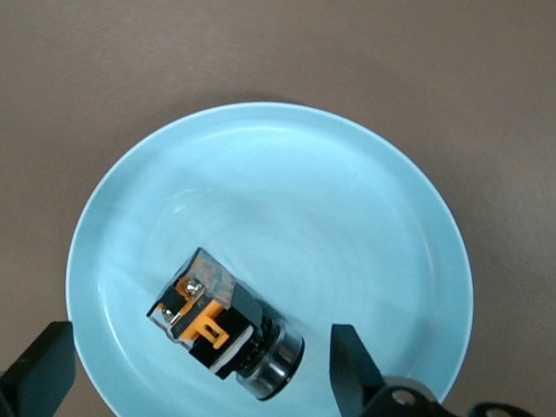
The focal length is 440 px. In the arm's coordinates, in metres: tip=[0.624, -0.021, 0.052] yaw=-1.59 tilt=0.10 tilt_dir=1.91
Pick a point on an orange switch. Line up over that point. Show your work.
Orange switch: at (224, 328)
Spot straight below the gripper: (209, 321)
Error right in the picture ≈ 0.006 m
Error up in the picture ≈ -0.003 m
Picture right, in the arm's axes = (cos(yaw), sin(yaw)) = (cos(-1.59), sin(-1.59)) = (-0.019, -1.000)
Picture up, in the arm's axes = (-sin(yaw), cos(yaw)) = (1.000, -0.019)
Move = error right × picture right + error up × picture up = 0.006 × (-0.019, -1.000) + (-0.003) × (1.000, -0.019) = (-0.003, -0.006) m
Target = tip + move = (0.624, -0.021) + (-0.003, -0.006) = (0.621, -0.027) m
Distance to move = √((-0.003)² + (-0.006)²) = 0.007 m
Already lined up (within 0.02 m)? 0.007 < 0.02, so yes
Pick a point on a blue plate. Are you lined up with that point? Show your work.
Blue plate: at (338, 200)
Spot straight below the gripper: (209, 321)
Error right in the picture ≈ 0.058 m
Error up in the picture ≈ 0.047 m
Picture right, in the arm's axes = (cos(yaw), sin(yaw)) = (cos(-1.59), sin(-1.59)) = (-0.019, -1.000)
Picture up, in the arm's axes = (-sin(yaw), cos(yaw)) = (1.000, -0.019)
Move = error right × picture right + error up × picture up = 0.058 × (-0.019, -1.000) + 0.047 × (1.000, -0.019) = (0.046, -0.059) m
Target = tip + move = (0.624, -0.021) + (0.046, -0.059) = (0.670, -0.080) m
Distance to move = √(0.046² + (-0.059)²) = 0.075 m
Lined up (within 0.02 m)? 0.075 ≥ 0.02, so no
